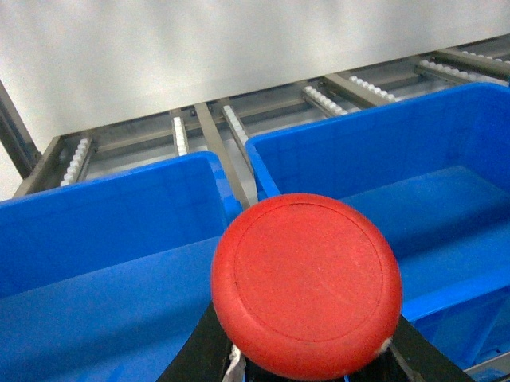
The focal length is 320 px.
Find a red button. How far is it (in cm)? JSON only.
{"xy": [307, 287], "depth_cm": 6.1}
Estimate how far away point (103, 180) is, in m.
0.434
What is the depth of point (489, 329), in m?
0.284
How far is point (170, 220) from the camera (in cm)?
49.1
